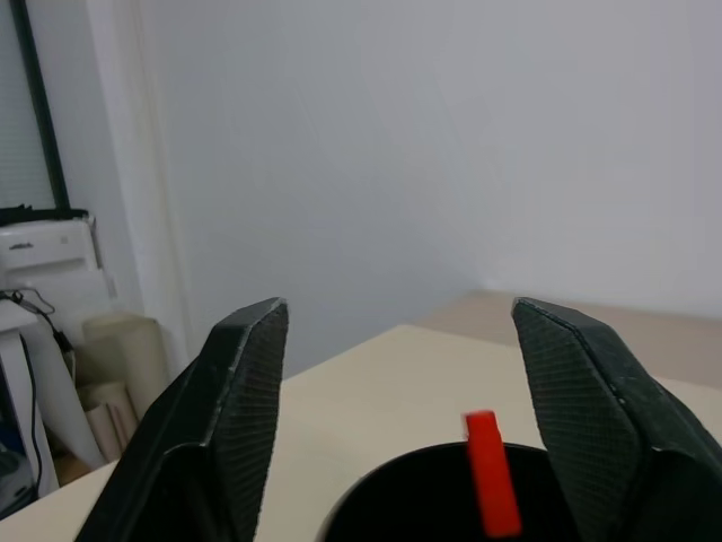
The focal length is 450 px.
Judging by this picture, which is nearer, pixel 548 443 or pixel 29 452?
pixel 548 443

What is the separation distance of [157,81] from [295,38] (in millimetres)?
492

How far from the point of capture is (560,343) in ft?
0.262

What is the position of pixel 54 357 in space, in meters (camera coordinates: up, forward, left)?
(-0.182, 0.951, 0.663)

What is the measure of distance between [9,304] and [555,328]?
1.192 metres

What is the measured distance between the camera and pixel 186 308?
4.109 feet

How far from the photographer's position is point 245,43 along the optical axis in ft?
2.831

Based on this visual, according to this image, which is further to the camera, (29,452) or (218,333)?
(29,452)

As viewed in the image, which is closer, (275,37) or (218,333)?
(218,333)

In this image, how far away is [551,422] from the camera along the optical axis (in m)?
0.085

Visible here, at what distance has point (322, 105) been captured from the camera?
0.786 m

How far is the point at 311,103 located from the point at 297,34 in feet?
0.404

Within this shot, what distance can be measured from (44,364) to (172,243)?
0.424 m

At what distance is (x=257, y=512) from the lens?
0.076m

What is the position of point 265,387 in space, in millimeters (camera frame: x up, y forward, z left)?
(-21, 81, 18)

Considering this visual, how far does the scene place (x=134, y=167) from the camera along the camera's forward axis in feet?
3.729

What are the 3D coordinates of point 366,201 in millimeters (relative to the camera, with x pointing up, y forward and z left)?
(124, 772, -8)

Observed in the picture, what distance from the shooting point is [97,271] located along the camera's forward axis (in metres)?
1.277

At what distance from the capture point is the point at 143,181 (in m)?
1.154

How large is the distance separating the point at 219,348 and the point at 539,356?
63 mm
